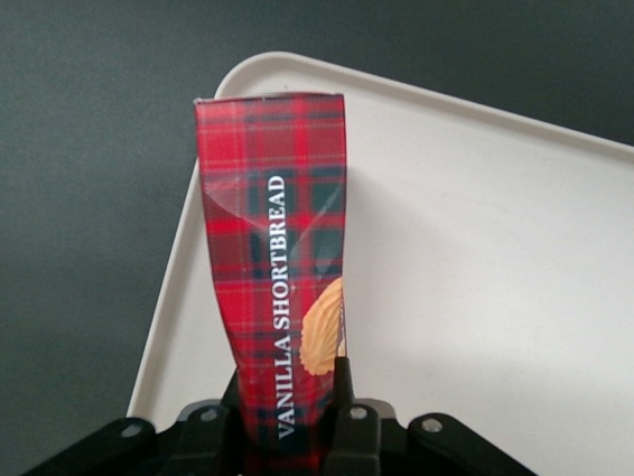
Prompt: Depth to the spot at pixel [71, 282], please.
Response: 231 millimeters

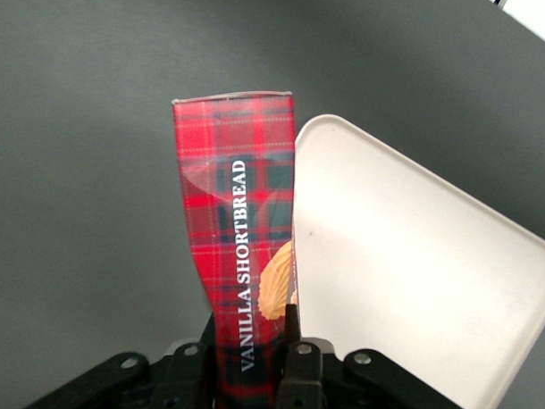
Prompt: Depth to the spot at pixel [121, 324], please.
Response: 396 millimeters

